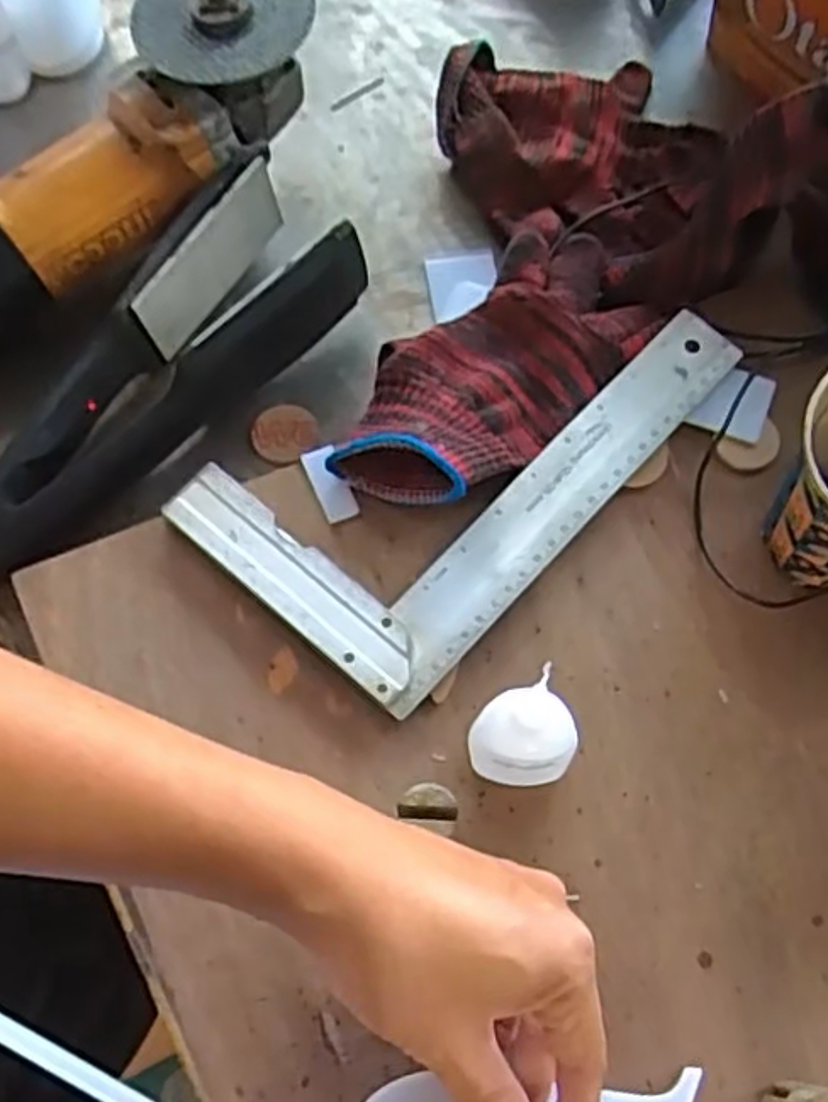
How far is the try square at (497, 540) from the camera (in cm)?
47.7
